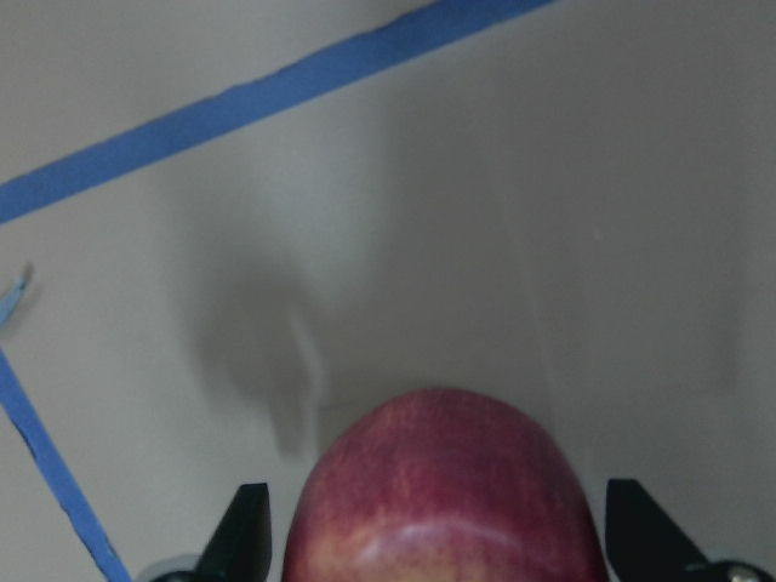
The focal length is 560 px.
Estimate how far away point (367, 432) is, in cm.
13.1
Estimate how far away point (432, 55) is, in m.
0.131
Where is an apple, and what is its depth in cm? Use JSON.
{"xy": [445, 488], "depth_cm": 10.9}
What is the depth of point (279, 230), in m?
0.146
